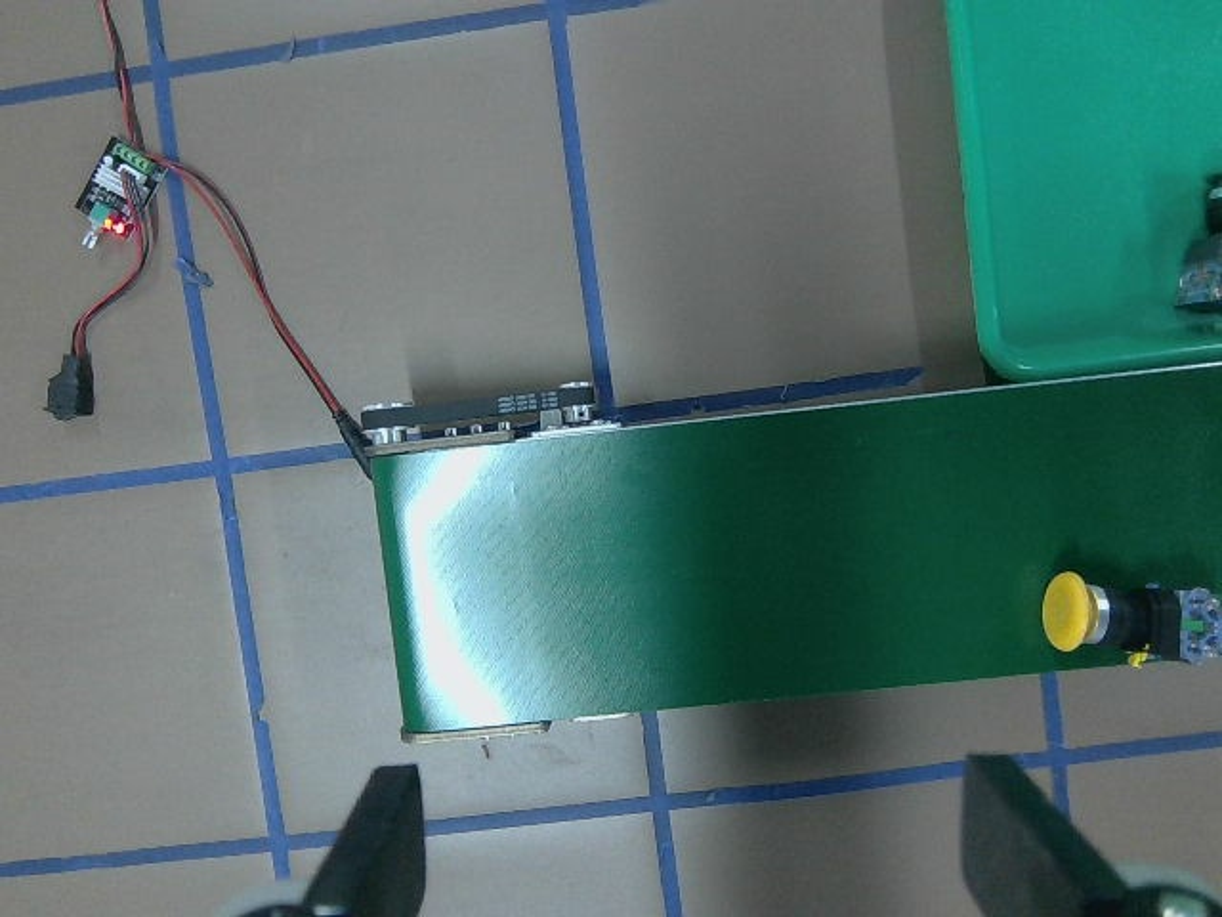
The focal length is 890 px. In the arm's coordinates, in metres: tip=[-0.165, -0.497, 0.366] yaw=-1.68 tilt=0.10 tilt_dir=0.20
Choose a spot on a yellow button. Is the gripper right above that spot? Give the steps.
Yellow button: at (1072, 612)
Going straight down, the gripper lands at: (663, 562)
Offset right in the picture ≈ 0.199 m
Offset up in the picture ≈ -0.025 m
Picture right, in the arm's axes = (cos(yaw), sin(yaw)) = (cos(-1.68), sin(-1.68)) = (-0.109, -0.994)
Picture up, in the arm's axes = (-sin(yaw), cos(yaw)) = (0.994, -0.109)
Move = offset right × picture right + offset up × picture up = 0.199 × (-0.109, -0.994) + (-0.025) × (0.994, -0.109) = (-0.047, -0.195) m
New position = tip + move = (-0.165, -0.497) + (-0.047, -0.195) = (-0.212, -0.692) m
Length of the move = √((-0.047)² + (-0.195)²) = 0.201 m
Lined up (within 0.02 m)? 0.201 ≥ 0.02, so no
